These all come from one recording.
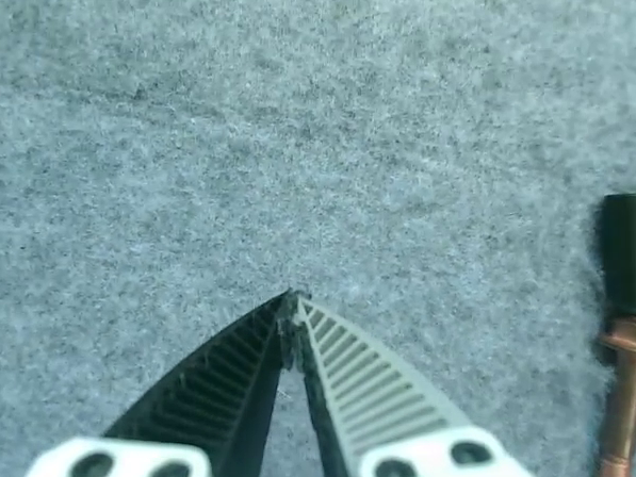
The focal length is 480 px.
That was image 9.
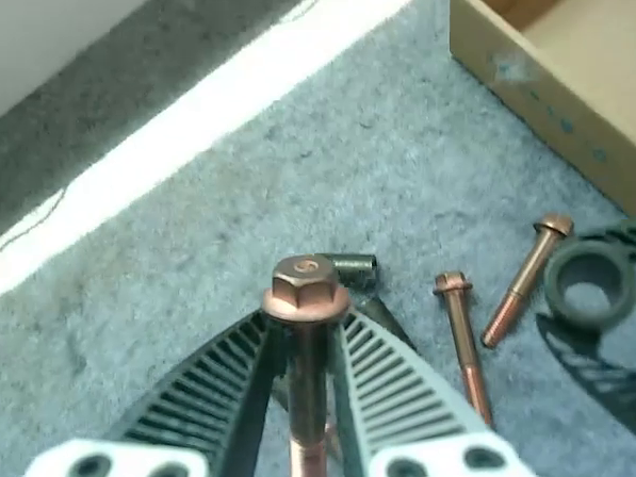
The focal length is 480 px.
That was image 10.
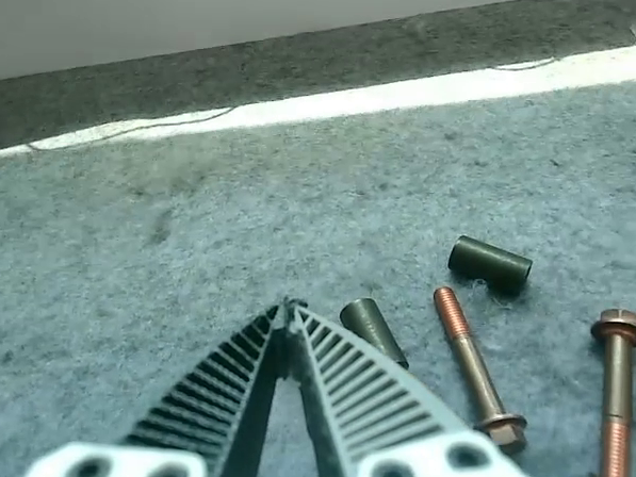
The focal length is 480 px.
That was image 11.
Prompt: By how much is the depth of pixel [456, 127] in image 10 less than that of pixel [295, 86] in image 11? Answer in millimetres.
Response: 83

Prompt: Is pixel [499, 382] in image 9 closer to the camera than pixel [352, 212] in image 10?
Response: Yes

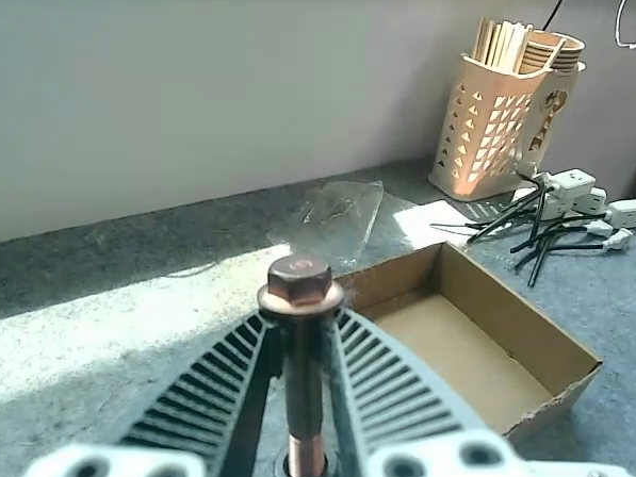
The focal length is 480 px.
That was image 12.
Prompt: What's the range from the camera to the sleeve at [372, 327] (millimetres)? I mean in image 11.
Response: 206

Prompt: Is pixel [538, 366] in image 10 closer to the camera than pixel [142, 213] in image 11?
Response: Yes

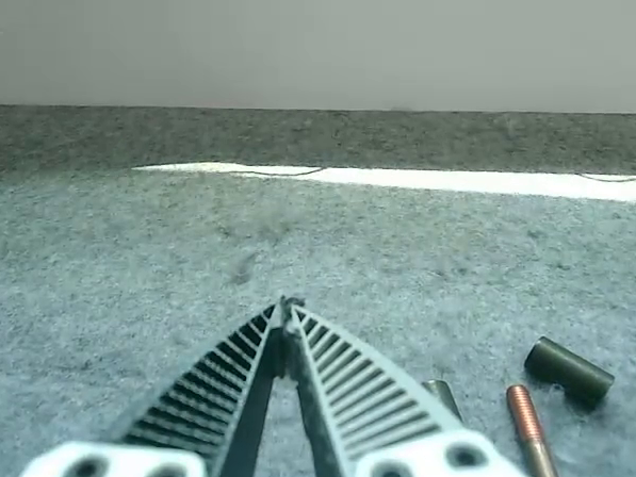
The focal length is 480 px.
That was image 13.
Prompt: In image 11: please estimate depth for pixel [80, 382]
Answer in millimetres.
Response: 219

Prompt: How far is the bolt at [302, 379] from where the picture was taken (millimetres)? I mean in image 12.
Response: 118

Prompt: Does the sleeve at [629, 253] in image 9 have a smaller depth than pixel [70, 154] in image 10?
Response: Yes

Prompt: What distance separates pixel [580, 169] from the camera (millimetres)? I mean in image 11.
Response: 276

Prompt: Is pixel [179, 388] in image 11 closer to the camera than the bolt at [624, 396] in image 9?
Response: Yes

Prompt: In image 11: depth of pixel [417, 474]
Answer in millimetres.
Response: 70

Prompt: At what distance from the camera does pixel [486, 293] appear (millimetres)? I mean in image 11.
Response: 228

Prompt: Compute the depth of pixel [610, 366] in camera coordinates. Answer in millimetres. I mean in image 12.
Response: 395

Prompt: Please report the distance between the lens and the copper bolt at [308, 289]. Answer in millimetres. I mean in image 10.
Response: 106

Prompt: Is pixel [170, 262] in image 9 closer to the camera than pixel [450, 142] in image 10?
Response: Yes

